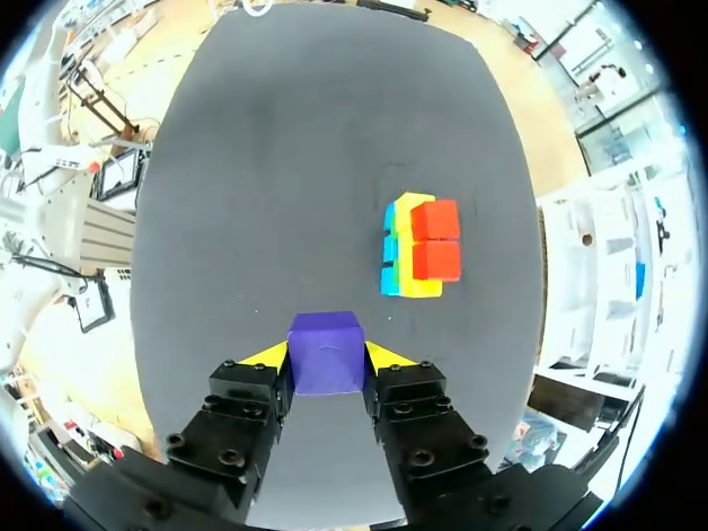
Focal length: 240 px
Q1. Estimate the camera's range to the spot at pixel (346,260).
A1. 276 mm.

Q2. What's the z-distance of the spot at pixel (471,341) from the camera?
A2. 305 mm.

Q3. is the spot at pixel (478,221) further away than 200 mm from cam
True or false?
A3. True.

Q4. is the spot at pixel (465,321) further away than 100 mm from cam
True or false?
A4. True.

Q5. Let me know whether the spot at pixel (385,214) is farther from the camera than 100 mm. True or false?
A5. True.

Q6. I want to know how far the spot at pixel (330,202) is from the camera.
A6. 276 mm.

Q7. Along the viewing direction, how far away is the spot at pixel (230,293)?
A7. 248 mm.

